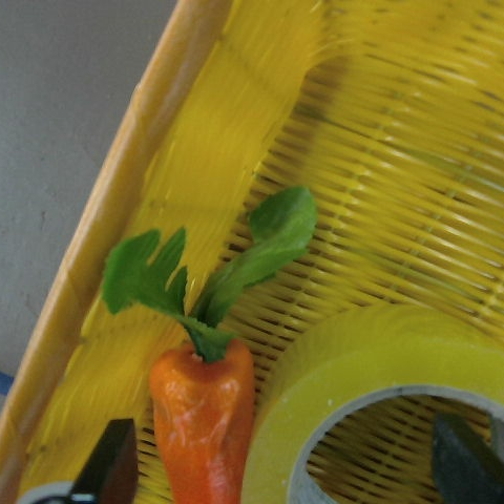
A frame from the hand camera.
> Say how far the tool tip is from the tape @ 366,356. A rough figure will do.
The tape @ 366,356 is 4 centimetres away.
